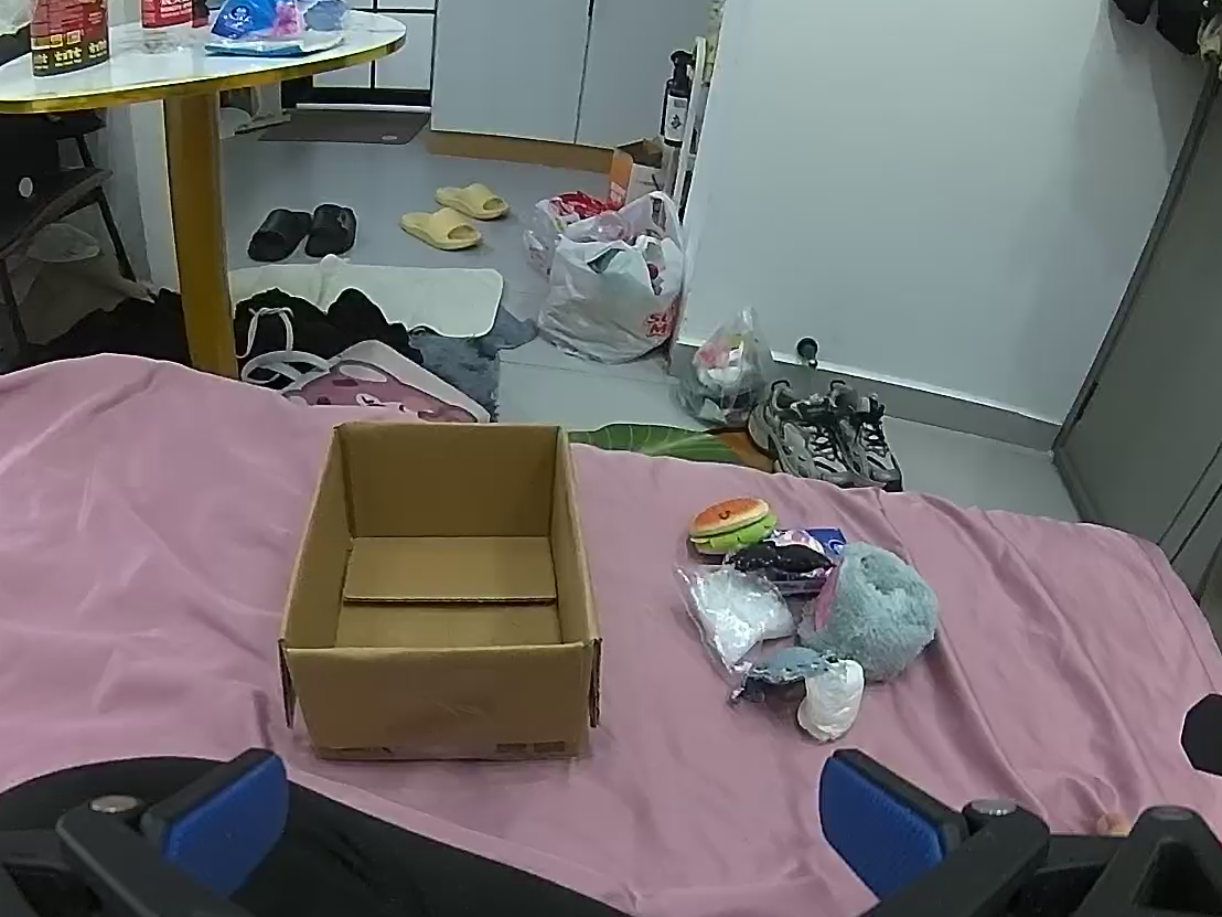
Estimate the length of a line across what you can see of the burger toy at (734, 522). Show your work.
Physical span ≈ 6.0 cm
Edge pixels: (688, 544), (769, 507)
Span in pixels = √((769 - 688)² + (544 - 507)²) = 89 px
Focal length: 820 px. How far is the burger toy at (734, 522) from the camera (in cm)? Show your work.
Distance from the camera = focal length × physical span / span in pixels = 820 × 6.0 / 89 = 55.3 cm
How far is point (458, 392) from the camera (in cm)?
137.7
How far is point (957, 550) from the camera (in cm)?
57.2
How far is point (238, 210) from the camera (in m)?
1.91
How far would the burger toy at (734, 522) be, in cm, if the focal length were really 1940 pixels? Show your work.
Distance from the camera = focal length × physical span / span in pixels = 1940 × 6.0 / 89 = 130.8 cm
